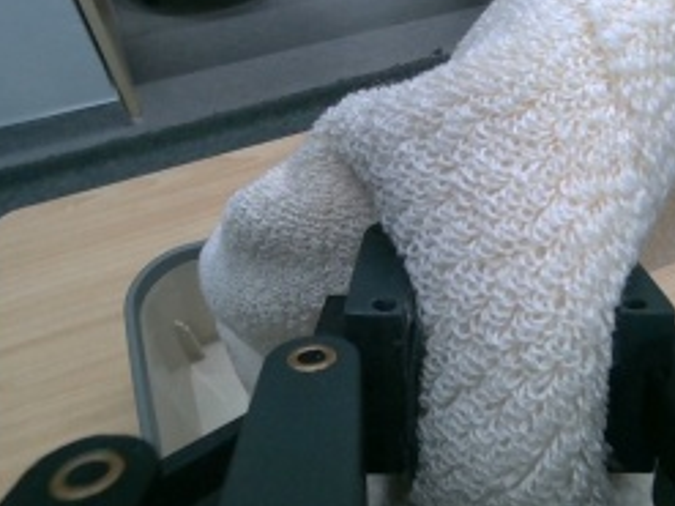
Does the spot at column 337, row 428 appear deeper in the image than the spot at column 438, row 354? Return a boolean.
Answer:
false
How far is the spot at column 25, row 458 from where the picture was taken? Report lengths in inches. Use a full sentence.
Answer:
The camera sees the spot at column 25, row 458 at a depth of 15 inches.
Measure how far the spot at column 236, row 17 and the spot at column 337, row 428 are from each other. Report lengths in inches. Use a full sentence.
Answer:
The spot at column 236, row 17 and the spot at column 337, row 428 are 76 inches apart.
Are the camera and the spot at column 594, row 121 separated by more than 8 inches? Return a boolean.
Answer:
false
